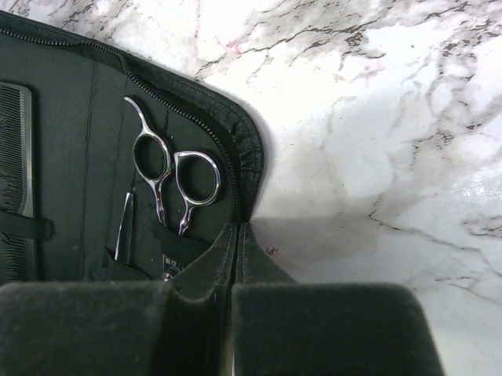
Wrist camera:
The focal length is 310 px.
Do we move right or left to line up with the black case located at 79,77? left
how far ahead along the gripper direction is the black case located at 79,77 7.5cm
Is the comb located at 18,252 on the gripper's right or left side? left
